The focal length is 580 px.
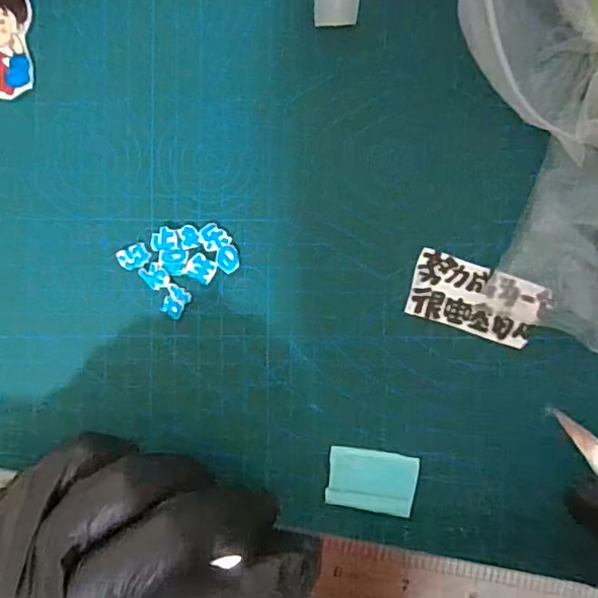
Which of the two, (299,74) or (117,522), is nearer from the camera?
(117,522)

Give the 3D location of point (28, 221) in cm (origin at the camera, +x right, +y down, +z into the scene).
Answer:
(-11.5, -3.3, 24.8)

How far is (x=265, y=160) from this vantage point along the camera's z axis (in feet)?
0.819

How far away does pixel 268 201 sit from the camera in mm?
249

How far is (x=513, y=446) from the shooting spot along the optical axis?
0.820 feet

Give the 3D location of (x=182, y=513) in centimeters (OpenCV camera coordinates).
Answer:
(-3.7, 6.8, 18.5)

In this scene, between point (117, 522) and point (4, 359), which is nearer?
point (117, 522)

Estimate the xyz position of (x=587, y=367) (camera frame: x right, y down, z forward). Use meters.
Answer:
(0.123, 0.029, 0.248)

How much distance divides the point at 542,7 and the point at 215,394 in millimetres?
202

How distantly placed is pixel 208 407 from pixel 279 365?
0.035 m

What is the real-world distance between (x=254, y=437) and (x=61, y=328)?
94 millimetres

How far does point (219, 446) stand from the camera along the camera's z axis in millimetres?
246

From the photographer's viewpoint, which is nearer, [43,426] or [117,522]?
[117,522]

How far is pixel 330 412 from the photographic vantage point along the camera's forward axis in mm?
251

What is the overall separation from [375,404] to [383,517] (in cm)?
4.8

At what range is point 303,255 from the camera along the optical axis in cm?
24.9

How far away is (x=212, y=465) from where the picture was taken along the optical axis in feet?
0.806

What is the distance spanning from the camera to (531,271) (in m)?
0.249

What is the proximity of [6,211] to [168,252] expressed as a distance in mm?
71

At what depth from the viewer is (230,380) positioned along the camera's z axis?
248 millimetres

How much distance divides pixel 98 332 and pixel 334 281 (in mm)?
103
